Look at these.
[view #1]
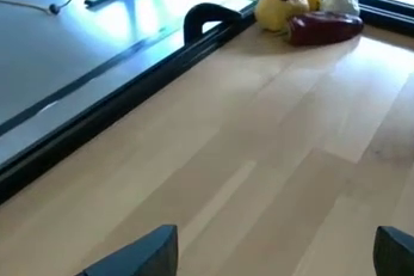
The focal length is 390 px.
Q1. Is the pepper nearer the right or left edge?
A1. right

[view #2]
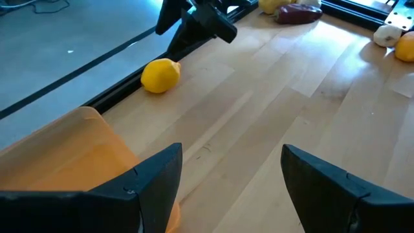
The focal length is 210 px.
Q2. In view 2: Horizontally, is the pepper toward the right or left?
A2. right

